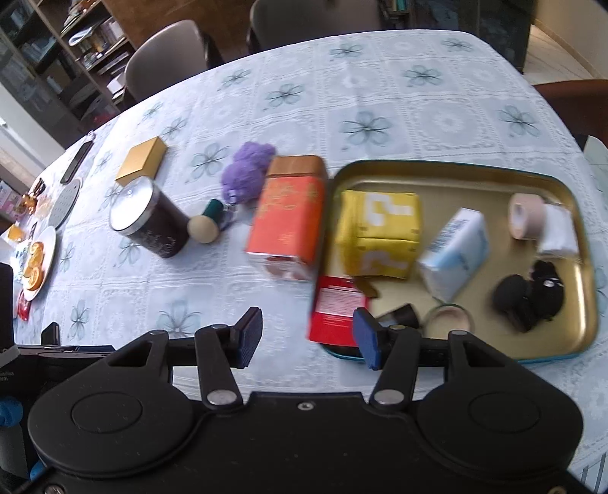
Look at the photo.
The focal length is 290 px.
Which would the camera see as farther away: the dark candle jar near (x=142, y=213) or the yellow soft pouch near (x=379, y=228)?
the dark candle jar

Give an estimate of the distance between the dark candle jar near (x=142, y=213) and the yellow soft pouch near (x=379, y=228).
0.255 meters

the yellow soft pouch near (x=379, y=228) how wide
0.069 meters

